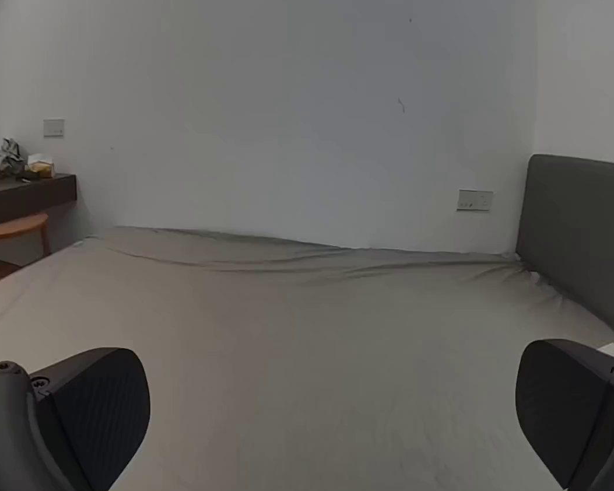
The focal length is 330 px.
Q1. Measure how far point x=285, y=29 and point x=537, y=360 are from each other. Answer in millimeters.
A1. Approx. 1486 mm.

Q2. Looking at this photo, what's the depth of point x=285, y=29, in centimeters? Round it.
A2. Approx. 121 cm.

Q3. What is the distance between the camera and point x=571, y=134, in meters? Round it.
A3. Approx. 1.00 m.

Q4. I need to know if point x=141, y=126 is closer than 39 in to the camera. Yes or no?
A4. No.

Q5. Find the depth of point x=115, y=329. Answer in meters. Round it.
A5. Approx. 0.75 m.

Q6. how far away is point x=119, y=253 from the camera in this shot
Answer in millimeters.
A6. Approx. 1204 mm.

